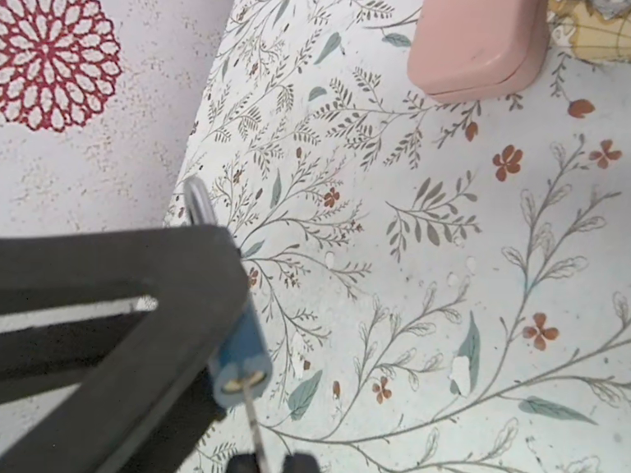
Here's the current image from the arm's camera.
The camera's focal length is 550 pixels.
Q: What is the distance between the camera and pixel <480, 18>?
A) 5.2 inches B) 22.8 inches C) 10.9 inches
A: C
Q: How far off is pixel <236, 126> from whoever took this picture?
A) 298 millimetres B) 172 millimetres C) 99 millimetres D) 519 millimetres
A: D
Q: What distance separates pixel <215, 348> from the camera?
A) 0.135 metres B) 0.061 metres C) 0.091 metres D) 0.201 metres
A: C
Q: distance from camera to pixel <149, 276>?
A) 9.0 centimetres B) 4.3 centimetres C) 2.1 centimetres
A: A
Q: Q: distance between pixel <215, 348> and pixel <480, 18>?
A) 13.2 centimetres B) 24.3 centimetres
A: B
